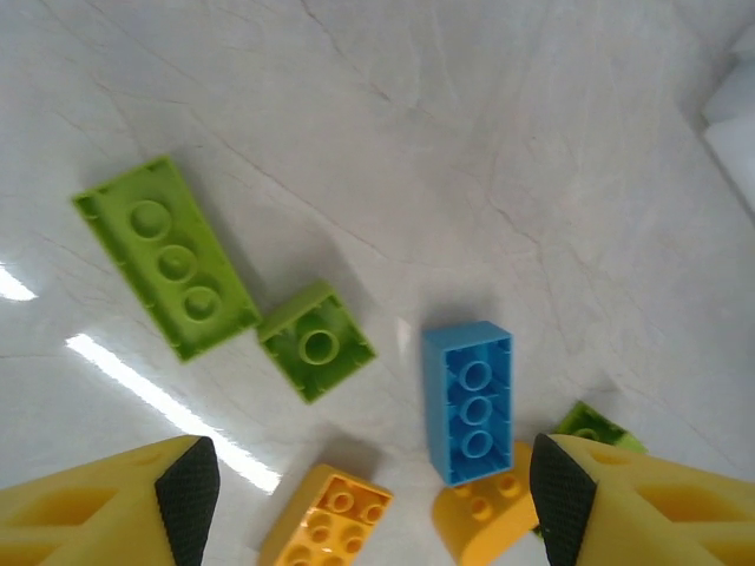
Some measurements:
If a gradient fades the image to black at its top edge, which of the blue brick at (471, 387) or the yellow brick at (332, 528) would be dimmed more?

the blue brick

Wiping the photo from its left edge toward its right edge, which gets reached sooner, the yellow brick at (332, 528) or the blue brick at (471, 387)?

the yellow brick

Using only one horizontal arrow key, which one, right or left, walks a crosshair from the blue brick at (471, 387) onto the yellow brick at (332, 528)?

left

